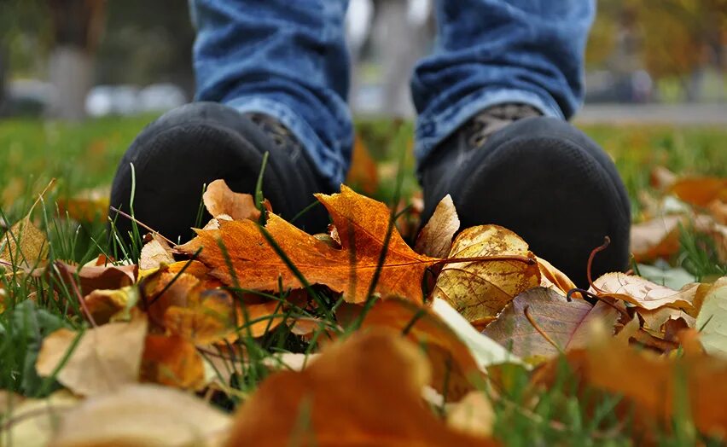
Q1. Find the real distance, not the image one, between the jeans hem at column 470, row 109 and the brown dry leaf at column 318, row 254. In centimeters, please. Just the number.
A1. 21.1

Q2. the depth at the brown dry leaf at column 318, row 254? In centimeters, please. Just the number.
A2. 53.1

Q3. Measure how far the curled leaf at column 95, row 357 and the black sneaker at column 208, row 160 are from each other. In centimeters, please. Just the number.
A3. 18.5

